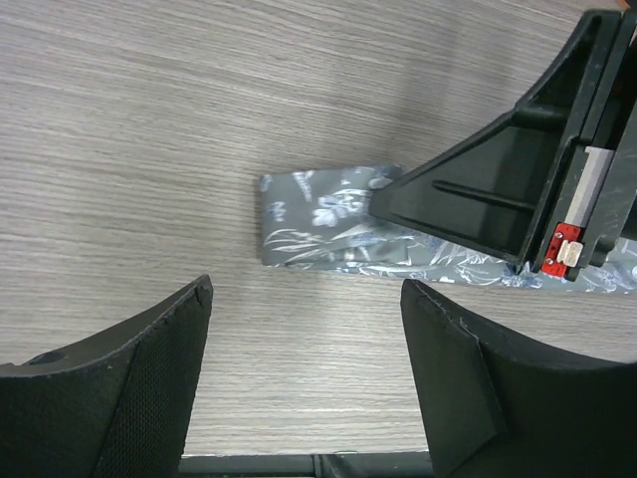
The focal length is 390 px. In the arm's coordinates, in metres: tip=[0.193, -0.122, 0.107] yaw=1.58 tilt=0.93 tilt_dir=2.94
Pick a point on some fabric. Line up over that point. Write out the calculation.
Fabric: at (319, 228)
Spot straight below the gripper: (269, 274)
Offset right in the image ≈ 0.022 m
Offset up in the image ≈ 0.027 m
Image right, in the arm's axes = (cos(yaw), sin(yaw)) = (cos(1.58), sin(1.58)) = (-0.009, 1.000)
Image up, in the arm's axes = (-sin(yaw), cos(yaw)) = (-1.000, -0.009)
Move = offset right * image right + offset up * image up = 0.022 * (-0.009, 1.000) + 0.027 * (-1.000, -0.009) = (-0.027, 0.022) m
Goal = tip + move = (0.193, -0.122) + (-0.027, 0.022) = (0.166, -0.100) m
Length of the move = sqrt((-0.027)^2 + 0.022^2) = 0.035 m
Lined up to begin with (within 0.02 m)? 0.035 >= 0.02, so no
